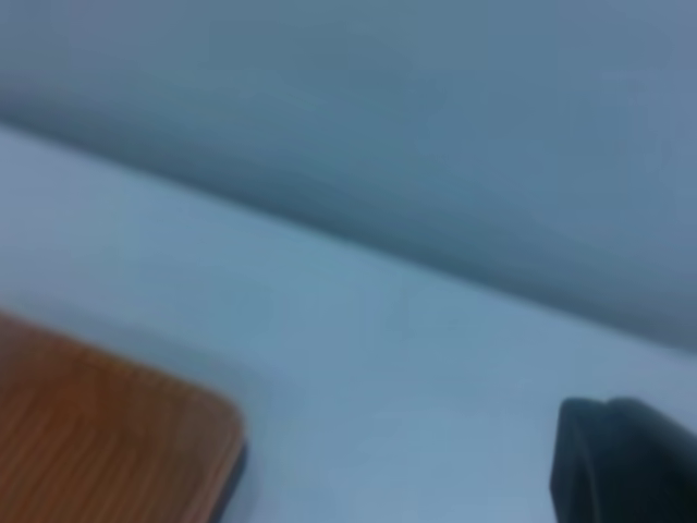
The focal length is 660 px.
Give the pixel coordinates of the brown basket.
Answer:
(110, 437)

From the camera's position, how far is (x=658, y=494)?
0.091m

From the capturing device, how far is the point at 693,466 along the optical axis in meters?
0.099

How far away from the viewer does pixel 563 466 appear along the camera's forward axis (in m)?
0.122

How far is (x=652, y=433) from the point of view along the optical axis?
0.358ft

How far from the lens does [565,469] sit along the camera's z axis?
0.120 m
